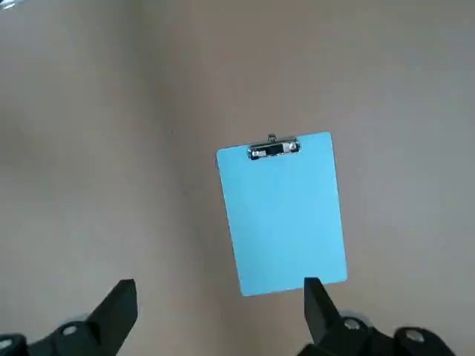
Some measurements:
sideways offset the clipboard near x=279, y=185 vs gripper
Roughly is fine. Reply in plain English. To line the gripper up with the clipboard near x=279, y=185, it needs to move 9 cm to the right.
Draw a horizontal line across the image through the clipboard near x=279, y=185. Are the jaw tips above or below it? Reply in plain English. In the image, the jaw tips are below the clipboard near x=279, y=185.
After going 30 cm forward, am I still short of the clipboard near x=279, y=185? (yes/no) Yes
